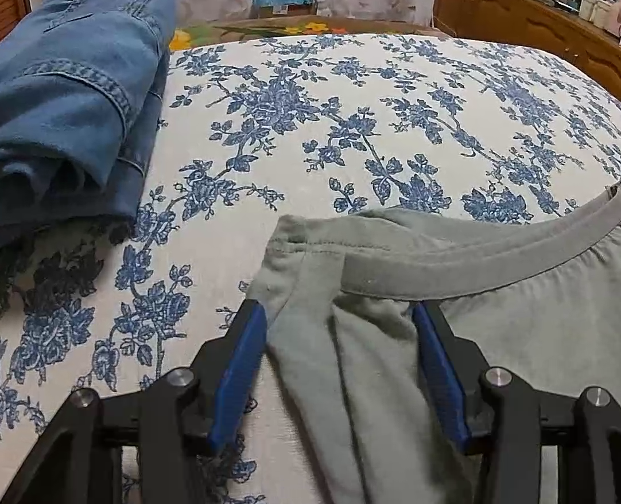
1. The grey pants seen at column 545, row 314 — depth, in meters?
about 0.12 meters
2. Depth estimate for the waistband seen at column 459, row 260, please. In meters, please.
about 0.13 meters
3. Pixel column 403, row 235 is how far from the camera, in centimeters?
about 14 centimeters
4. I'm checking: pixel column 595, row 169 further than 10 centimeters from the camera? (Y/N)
Y
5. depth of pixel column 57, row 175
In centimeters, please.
about 11 centimeters
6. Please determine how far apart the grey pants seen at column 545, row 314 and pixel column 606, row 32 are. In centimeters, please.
about 177 centimeters
